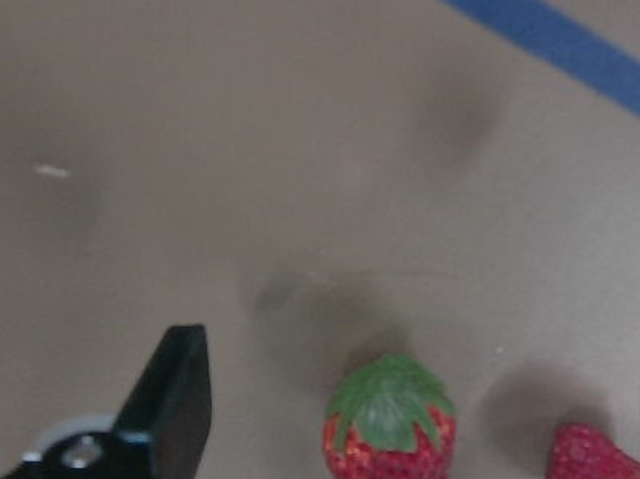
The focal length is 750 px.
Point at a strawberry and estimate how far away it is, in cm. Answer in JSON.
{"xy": [387, 428], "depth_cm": 15.8}
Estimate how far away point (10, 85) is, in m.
0.138
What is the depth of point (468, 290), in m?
0.175
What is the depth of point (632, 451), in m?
0.209
